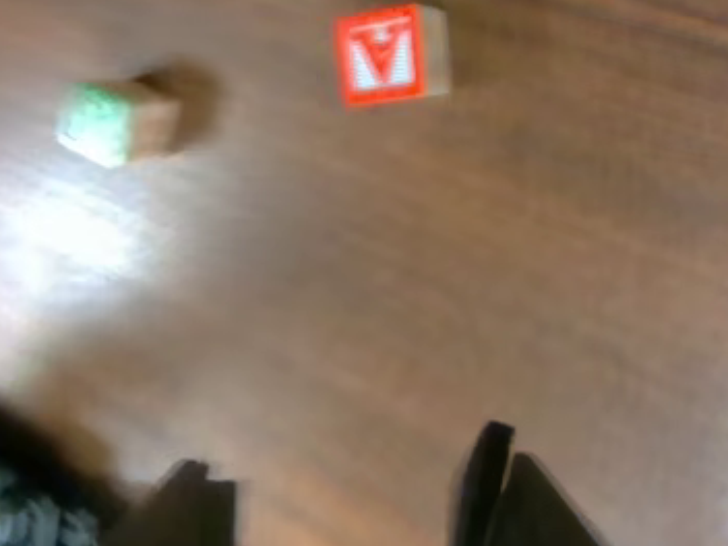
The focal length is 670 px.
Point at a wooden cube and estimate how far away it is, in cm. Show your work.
Pixel: (391, 40)
Opposite edges: (338, 61), (446, 47)
Size in the image = sqrt((446 - 338)^2 + (61 - 47)^2) = 109 px
Physical size ≈ 3.9 cm
Distance from the camera = focal length * physical size / size in the image = 670 * 3.9 / 109 = 24.0 cm
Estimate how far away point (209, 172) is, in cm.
31.6
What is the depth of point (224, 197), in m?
0.32
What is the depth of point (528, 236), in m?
0.25
